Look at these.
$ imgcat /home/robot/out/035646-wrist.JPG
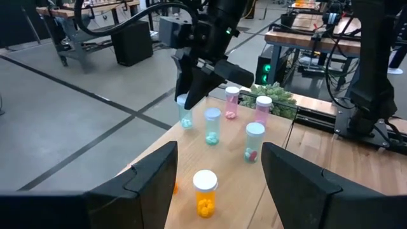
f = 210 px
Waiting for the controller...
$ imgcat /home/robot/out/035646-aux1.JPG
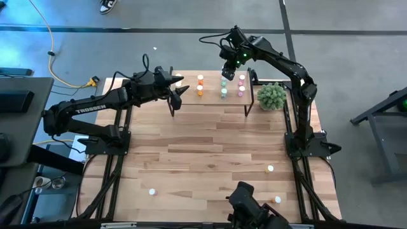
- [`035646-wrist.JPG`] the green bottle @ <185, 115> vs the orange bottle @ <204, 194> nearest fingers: The orange bottle.
